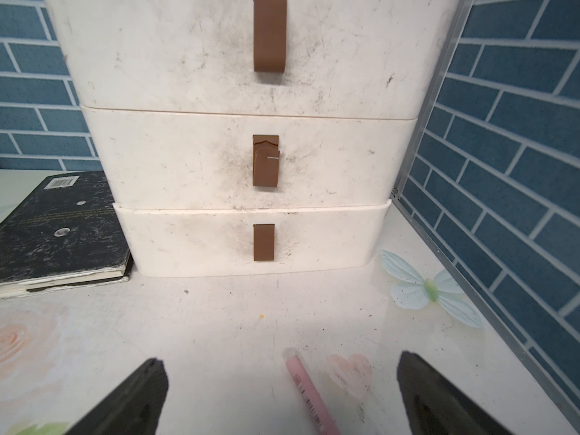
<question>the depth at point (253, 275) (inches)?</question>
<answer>about 10.4 in</answer>
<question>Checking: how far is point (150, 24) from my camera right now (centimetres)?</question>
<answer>about 15.0 cm</answer>
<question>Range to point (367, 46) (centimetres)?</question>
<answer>about 17.3 cm</answer>
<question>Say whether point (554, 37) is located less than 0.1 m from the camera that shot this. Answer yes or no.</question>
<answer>no</answer>
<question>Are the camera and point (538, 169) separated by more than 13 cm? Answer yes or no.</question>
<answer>yes</answer>
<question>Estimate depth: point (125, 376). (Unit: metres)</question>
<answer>about 0.174 m</answer>
